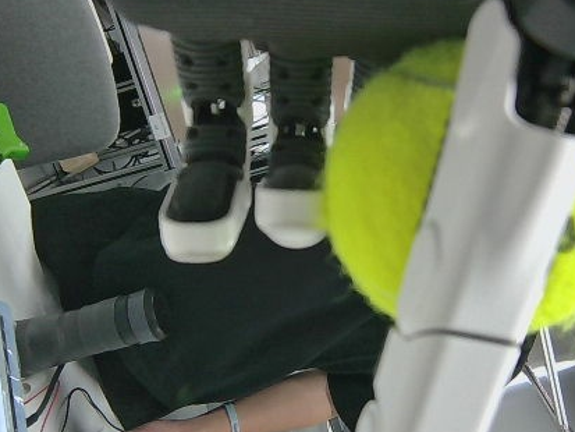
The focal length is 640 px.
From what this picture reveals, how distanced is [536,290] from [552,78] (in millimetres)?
26

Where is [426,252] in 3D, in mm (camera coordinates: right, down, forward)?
(18, 5, 85)

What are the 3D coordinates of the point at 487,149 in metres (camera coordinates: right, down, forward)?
(0.023, -0.008, 0.075)

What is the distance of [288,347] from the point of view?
0.993 meters

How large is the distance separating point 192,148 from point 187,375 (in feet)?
2.854

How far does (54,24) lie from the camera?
96.0 centimetres

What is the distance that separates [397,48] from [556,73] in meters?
0.033

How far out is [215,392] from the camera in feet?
3.323

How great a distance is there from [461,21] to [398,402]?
5.4 cm

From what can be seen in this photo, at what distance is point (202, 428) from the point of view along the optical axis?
1.014 meters

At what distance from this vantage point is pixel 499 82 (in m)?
0.072

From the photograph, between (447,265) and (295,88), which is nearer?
(447,265)

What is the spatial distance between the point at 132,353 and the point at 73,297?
12.7 centimetres

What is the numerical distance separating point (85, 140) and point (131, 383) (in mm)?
395

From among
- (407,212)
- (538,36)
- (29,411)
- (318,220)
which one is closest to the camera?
(538,36)

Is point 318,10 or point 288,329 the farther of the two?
point 288,329

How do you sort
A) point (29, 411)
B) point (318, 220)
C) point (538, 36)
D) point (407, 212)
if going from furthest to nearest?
point (29, 411)
point (318, 220)
point (407, 212)
point (538, 36)

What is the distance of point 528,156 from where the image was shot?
0.073 meters

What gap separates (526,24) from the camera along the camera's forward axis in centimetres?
7.0

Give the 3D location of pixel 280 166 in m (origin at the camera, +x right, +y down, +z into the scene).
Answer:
(-0.002, -0.014, 0.179)

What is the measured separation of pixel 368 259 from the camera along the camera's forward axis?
0.105 meters

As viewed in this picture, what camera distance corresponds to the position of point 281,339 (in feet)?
3.252

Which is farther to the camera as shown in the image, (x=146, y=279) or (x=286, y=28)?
(x=146, y=279)
